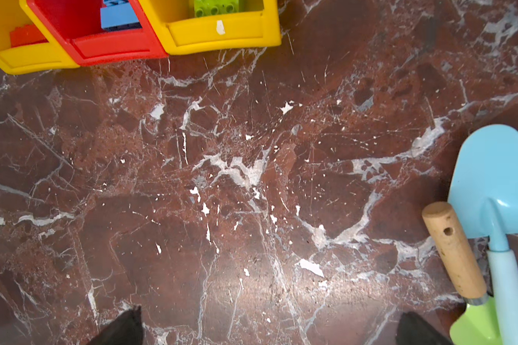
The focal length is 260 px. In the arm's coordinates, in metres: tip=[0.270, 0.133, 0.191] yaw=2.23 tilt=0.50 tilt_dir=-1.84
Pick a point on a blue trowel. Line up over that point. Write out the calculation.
Blue trowel: at (498, 178)
Going straight down, the gripper lands at: (318, 214)
Offset right in the picture ~ 0.146 m
Offset up in the picture ~ 0.040 m
Picture right, in the arm's axes = (cos(yaw), sin(yaw)) = (cos(2.23), sin(2.23)) = (-0.612, 0.790)
Picture up, in the arm's axes = (-sin(yaw), cos(yaw)) = (-0.790, -0.612)
Move = offset right * picture right + offset up * picture up = 0.146 * (-0.612, 0.790) + 0.040 * (-0.790, -0.612) = (-0.121, 0.091) m
Target = tip + move = (0.270, 0.133) + (-0.121, 0.091) = (0.149, 0.224) m
Distance to move = sqrt((-0.121)**2 + 0.091**2) = 0.151 m
Lined up before moving (within 0.02 m)? 0.151 >= 0.02, so no
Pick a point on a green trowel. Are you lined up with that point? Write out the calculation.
Green trowel: at (481, 337)
Going straight down, the gripper lands at: (318, 214)
Offset right in the picture ~ 0.145 m
Offset up in the picture ~ -0.093 m
Picture right, in the arm's axes = (cos(yaw), sin(yaw)) = (cos(2.23), sin(2.23)) = (-0.612, 0.790)
Picture up, in the arm's axes = (-sin(yaw), cos(yaw)) = (-0.790, -0.612)
Move = offset right * picture right + offset up * picture up = 0.145 * (-0.612, 0.790) + (-0.093) * (-0.790, -0.612) = (-0.015, 0.171) m
Target = tip + move = (0.270, 0.133) + (-0.015, 0.171) = (0.255, 0.304) m
Distance to move = sqrt((-0.015)**2 + 0.171**2) = 0.172 m
Lined up (within 0.02 m)? 0.172 >= 0.02, so no
